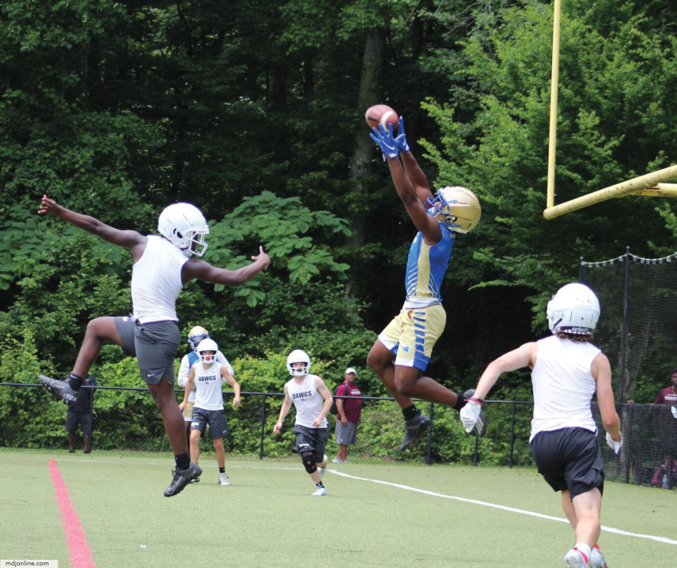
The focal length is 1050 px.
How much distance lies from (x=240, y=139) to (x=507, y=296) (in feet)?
33.8

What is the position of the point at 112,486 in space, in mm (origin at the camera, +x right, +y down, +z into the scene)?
(-3202, 2873, 14891)

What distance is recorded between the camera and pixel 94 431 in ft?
78.8

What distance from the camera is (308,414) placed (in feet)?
51.4

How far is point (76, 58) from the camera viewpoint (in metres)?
29.6

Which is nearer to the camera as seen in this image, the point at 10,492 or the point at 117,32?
the point at 10,492

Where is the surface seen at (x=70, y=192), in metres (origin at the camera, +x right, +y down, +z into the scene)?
(-7.37, -2.52, 28.83)

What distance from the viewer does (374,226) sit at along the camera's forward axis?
36875mm

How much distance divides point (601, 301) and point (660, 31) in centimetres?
848

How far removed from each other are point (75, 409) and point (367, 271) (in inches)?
549

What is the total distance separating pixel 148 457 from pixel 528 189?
33.6 feet

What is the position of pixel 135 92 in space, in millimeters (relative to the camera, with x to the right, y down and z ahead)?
(-6583, -6204, 33969)

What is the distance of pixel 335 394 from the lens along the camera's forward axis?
79.5 ft

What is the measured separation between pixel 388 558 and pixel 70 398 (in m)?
2.89

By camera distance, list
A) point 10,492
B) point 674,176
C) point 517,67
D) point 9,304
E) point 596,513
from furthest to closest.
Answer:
1. point 9,304
2. point 517,67
3. point 10,492
4. point 674,176
5. point 596,513

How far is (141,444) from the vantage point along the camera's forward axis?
79.3 ft

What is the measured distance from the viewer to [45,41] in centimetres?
2762

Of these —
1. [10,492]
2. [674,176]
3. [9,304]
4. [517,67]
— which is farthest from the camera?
[9,304]

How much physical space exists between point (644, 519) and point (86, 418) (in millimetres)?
13891

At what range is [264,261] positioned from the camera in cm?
802

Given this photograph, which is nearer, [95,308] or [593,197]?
[593,197]

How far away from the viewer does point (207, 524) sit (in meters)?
10.6

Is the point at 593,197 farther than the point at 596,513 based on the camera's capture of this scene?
Yes
